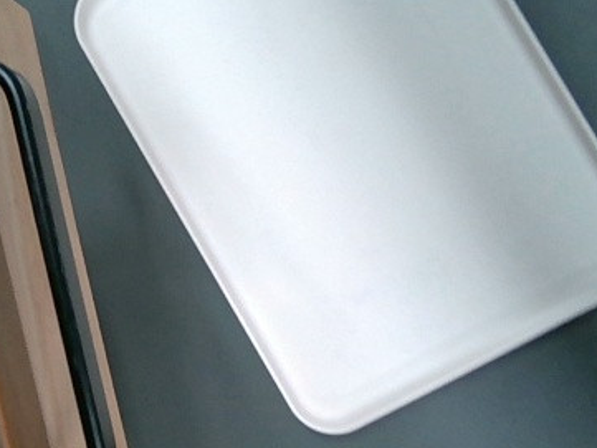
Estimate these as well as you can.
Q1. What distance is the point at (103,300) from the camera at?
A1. 48.5 centimetres

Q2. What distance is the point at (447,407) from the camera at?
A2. 46.4 centimetres

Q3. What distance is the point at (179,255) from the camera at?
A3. 48.0 centimetres

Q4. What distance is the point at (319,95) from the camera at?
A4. 47.4 centimetres

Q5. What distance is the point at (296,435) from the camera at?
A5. 47.1 centimetres

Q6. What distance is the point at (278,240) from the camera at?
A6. 47.4 centimetres

